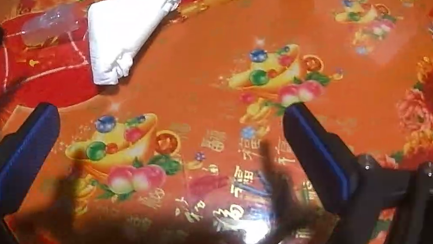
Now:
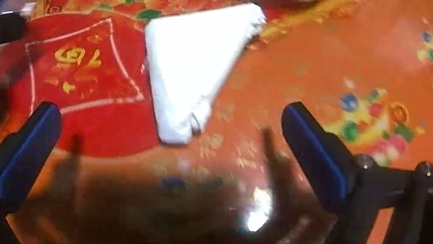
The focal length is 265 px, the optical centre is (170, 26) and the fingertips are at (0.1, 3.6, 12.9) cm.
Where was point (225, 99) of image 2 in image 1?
[148, 57]
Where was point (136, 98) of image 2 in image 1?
[82, 64]
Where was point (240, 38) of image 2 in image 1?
[158, 11]
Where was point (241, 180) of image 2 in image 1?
[159, 113]
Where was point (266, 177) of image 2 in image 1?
[182, 111]
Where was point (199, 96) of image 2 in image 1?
[121, 49]
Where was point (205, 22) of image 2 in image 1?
[130, 1]
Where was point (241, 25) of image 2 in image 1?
[160, 3]
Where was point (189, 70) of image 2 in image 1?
[114, 32]
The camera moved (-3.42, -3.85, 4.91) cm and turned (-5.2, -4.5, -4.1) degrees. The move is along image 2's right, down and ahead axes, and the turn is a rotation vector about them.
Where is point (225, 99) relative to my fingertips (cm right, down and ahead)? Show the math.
In image 1: (148, 57)
Lens distortion: small
Without the rotation = (148, 57) rotated by (5.2, 4.5, 4.1) degrees = (168, 32)
Shift in y = 32 - 99 = -67 px
Pixels from centre = 32 - 26 = 6 px
Depth = (focal length * move down - pixels from centre * move ahead) / shift = (265 * (-3.85) - 6 * 4.91) / (-67) = (-1020.25 - 29.46) / (-67) = -1049.71 / (-67) = 15.7 cm
Right of the camera ~ 3.3 cm
Down from the camera ~ 4.5 cm
From the fingertips = (right, down, depth) - fingertips = (3.3, 4.5, 15.7) - (0.1, 3.6, 12.9) = (3.2, 0.9, 2.8) cm
If I closed now, would that point be between the fingertips? no
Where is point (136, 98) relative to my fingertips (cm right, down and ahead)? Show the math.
In image 1: (82, 64)
Lens distortion: small
Without the rotation = (82, 64) rotated by (5.2, 4.5, 4.1) degrees = (104, 34)
Shift in y = 34 - 98 = -64 px
Pixels from centre = 34 - 26 = 8 px
Depth = (focal length * move down - pixels from centre * move ahead) / shift = (265 * (-3.85) - 8 * 4.91) / (-64) = (-1020.25 - 39.28) / (-64) = -1059.53 / (-64) = 16.6 cm
Right of the camera = (x - centre x) * depth / focal length = (136 - 170) * 16.6 / 265 = -2.1 cm
Down from the camera = (y - centre y) * depth / focal length = (98 - 26) * 16.6 / 265 = 4.5 cm
From the fingertips = (right, down, depth) - fingertips = (-2.1, 4.5, 16.6) - (0.1, 3.6, 12.9) = (-2.2, 0.9, 3.7) cm
If I closed now, would that point be between the fingertips? no
